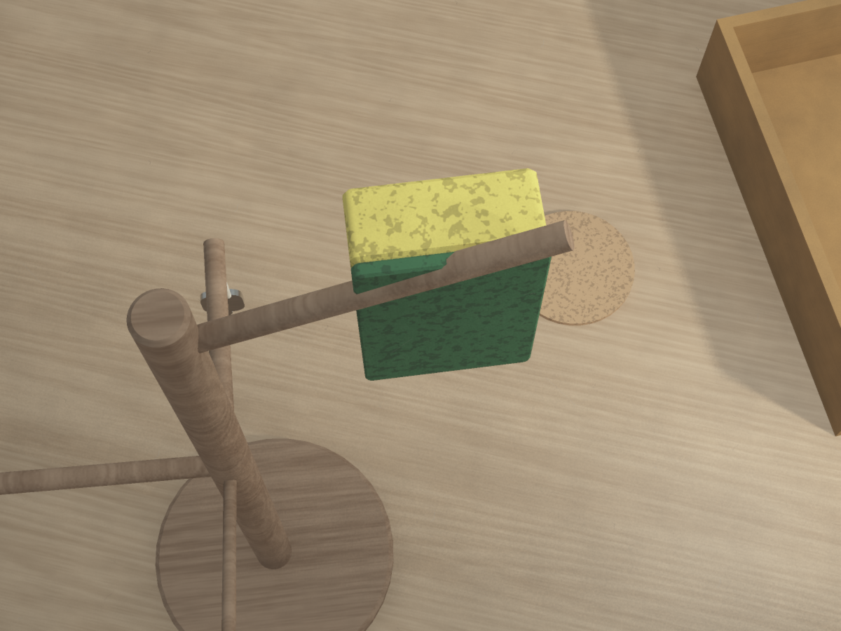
the coaster at (587, 272) z-depth:
0.928 m.
the sponge at (422, 245) z-depth:
0.451 m.
point (718, 8) z-depth:
1.020 m.
